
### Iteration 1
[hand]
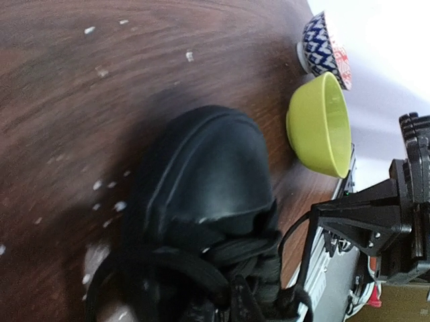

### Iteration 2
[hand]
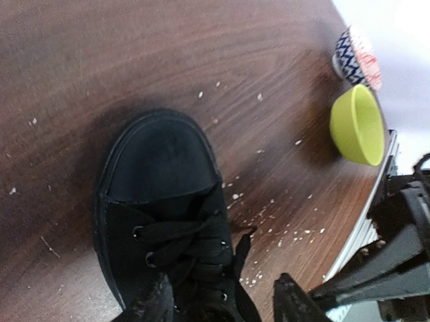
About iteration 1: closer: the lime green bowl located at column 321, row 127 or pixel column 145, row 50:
pixel column 145, row 50
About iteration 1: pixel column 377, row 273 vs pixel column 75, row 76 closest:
pixel column 75, row 76
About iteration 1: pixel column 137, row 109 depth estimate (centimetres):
11.0
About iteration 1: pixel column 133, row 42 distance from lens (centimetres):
10.6
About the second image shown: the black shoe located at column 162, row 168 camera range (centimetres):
11.8
